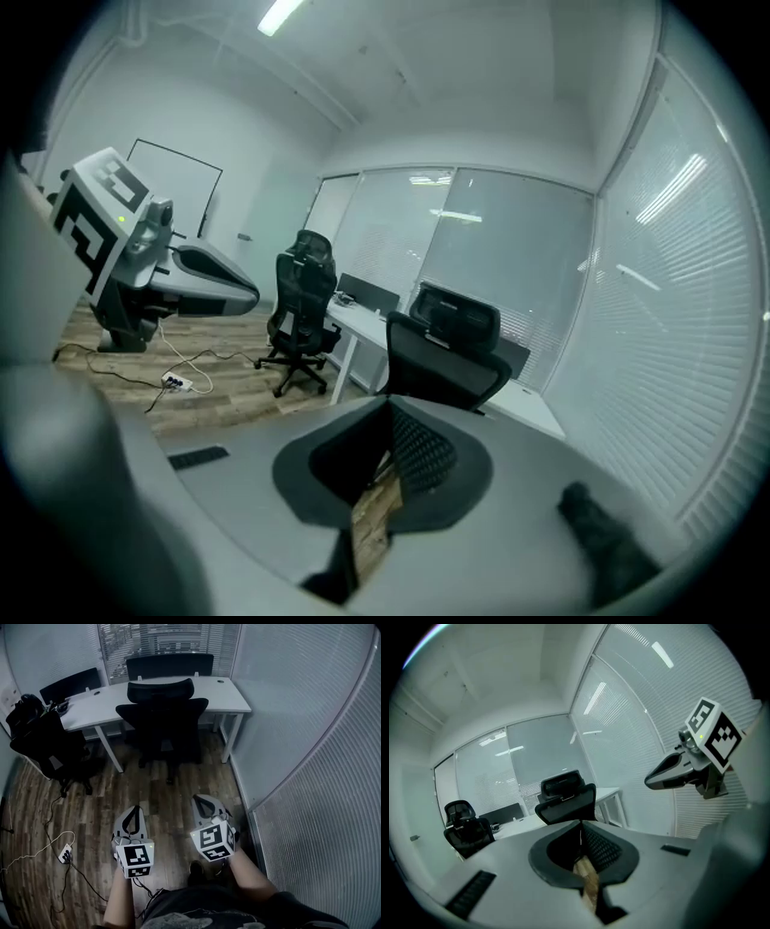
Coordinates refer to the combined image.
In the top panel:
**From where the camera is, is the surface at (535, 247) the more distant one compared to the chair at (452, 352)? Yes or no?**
yes

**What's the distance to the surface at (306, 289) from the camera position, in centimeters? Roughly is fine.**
119 centimeters from the camera.

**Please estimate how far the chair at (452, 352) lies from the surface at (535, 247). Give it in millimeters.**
roughly 1204 millimeters

